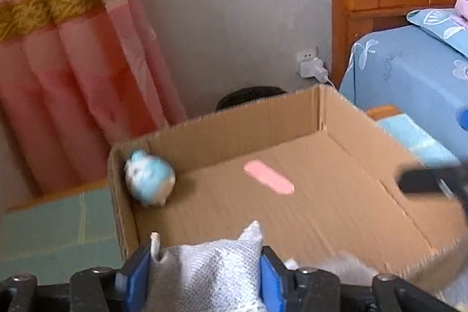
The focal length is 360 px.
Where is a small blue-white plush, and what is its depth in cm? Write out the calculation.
Pixel: (149, 175)
Edge pixels: (125, 166), (170, 192)
Span in the image = √((170 - 125)² + (192 - 166)²) = 52 px
True span ≈ 5.3 cm
Depth = focal length · true span / span in the image = 360 · 5.3 / 52 = 36.7 cm
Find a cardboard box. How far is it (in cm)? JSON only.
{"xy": [346, 204], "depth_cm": 33.2}
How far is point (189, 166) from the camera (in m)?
0.404
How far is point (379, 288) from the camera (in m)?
0.087
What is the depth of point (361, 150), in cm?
36.1
